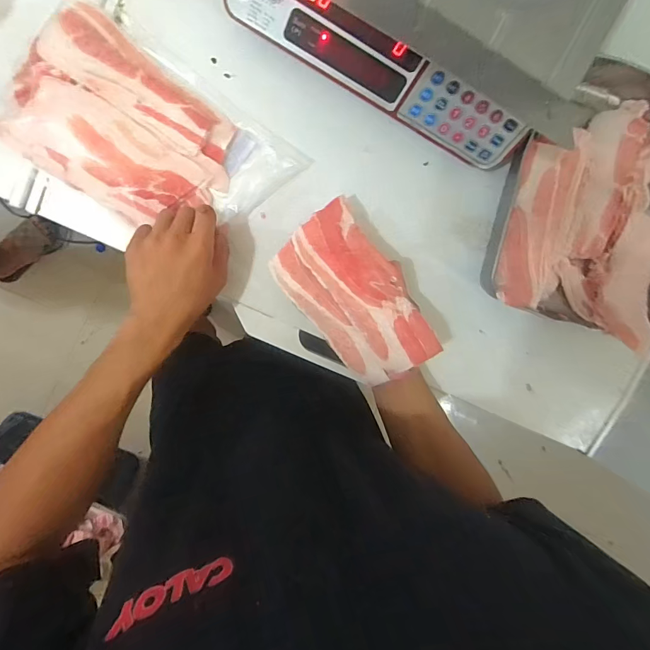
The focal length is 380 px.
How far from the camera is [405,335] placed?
440 millimetres

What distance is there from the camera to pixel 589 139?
47.0 centimetres

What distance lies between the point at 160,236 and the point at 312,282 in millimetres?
165

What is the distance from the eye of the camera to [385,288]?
0.428 meters

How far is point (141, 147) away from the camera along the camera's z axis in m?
0.374

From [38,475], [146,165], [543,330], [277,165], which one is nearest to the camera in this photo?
[38,475]

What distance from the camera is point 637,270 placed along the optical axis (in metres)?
0.508

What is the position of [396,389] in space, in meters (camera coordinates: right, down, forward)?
(0.084, 0.075, 0.476)

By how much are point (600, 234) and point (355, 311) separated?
0.337 meters

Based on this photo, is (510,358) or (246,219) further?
(510,358)

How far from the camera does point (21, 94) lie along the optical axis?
34.5 centimetres

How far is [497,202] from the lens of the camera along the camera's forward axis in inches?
18.96

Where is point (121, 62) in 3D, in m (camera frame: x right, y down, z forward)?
(-0.214, -0.278, 0.360)

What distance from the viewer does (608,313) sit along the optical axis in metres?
0.509

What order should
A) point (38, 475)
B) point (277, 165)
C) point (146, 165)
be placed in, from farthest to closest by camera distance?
point (277, 165)
point (146, 165)
point (38, 475)

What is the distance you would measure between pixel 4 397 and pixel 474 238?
6.259ft

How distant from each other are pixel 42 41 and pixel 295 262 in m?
0.340

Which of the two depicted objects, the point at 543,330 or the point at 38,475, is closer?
the point at 38,475

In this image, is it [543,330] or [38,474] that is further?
[543,330]

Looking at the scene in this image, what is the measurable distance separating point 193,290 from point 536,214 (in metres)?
0.418

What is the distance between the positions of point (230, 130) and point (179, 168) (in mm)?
72

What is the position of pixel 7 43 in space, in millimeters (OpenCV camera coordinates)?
(-342, -304, 357)

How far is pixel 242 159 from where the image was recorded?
414mm
